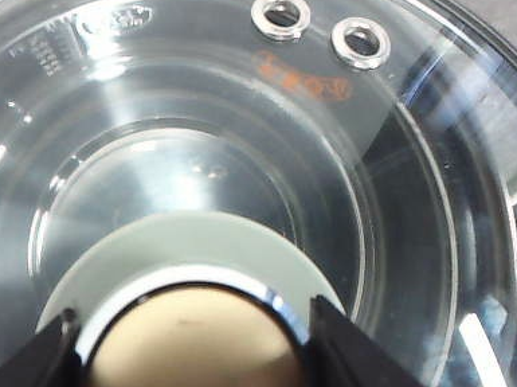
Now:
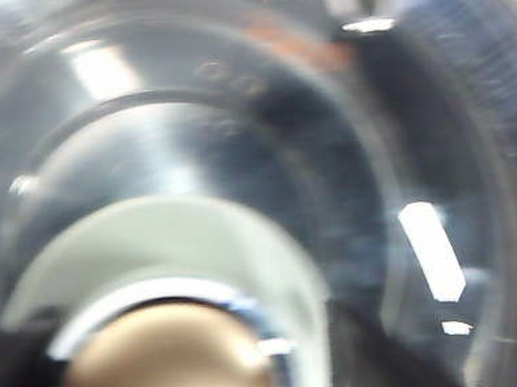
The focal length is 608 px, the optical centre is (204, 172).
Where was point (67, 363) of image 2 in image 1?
moved
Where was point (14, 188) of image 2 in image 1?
[48, 189]
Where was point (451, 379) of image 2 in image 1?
on the gripper
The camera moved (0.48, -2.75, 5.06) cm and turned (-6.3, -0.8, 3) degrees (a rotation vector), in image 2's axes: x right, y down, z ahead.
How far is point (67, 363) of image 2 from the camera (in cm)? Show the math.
Match in image 1: it moved, so can't triangulate
Depth ≈ 10.3 cm
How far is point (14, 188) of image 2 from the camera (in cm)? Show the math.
Match in image 1: (48, 189)
Lens distortion: small
With the camera's turn undone = (48, 189) rotated by (6.3, 0.8, -3) degrees = (56, 130)
Disparity in y = 130 - 188 = -58 px
Pixels from centre = 130 - 172 = -42 px
Depth = (focal length * move down - pixels from centre * move ahead) / disparity = (608 * (-2.75) - (-42) * 5.06) / (-58) = (-1672 - (-212.52)) / (-58) = -1459.48 / (-58) = 25.2 cm
